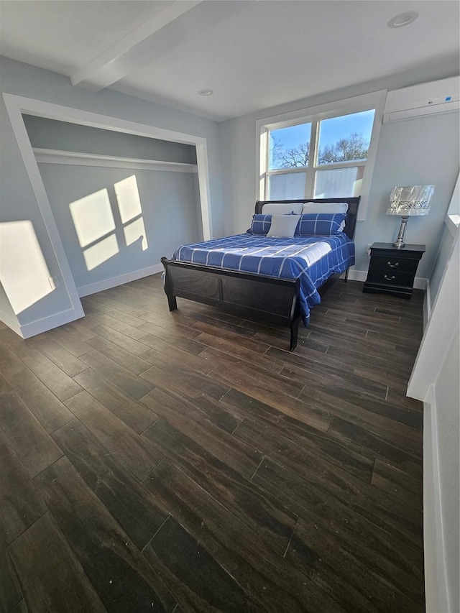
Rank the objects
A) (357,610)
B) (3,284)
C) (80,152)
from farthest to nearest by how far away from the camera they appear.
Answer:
(80,152) → (3,284) → (357,610)

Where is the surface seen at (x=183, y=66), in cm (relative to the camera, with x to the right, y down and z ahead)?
(-47, -243, 246)

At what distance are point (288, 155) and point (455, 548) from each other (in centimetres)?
447

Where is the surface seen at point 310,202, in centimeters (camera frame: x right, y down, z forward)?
(123, -160, 372)

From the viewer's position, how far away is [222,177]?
4.53 meters

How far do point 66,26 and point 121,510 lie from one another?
3149 mm

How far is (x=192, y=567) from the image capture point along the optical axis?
907 millimetres

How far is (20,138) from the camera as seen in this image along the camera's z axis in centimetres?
224

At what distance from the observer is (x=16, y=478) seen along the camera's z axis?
4.04 ft

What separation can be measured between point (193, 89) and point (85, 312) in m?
3.09

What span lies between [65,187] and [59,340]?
2.14 m

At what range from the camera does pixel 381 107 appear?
2.95 metres

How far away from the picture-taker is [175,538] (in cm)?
98

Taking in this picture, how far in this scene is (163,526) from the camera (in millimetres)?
1023

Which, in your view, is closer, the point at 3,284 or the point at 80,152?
the point at 3,284

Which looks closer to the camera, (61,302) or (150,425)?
(150,425)

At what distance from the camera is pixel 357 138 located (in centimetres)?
329

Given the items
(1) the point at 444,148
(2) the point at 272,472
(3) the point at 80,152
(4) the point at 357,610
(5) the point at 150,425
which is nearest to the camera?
(4) the point at 357,610

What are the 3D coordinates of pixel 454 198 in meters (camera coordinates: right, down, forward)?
(2.55, -1.22, 2.75)

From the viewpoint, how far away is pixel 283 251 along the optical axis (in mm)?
2443

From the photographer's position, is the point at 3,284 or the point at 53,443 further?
the point at 3,284

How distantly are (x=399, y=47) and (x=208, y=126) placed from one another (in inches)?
108

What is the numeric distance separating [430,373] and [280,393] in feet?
3.00
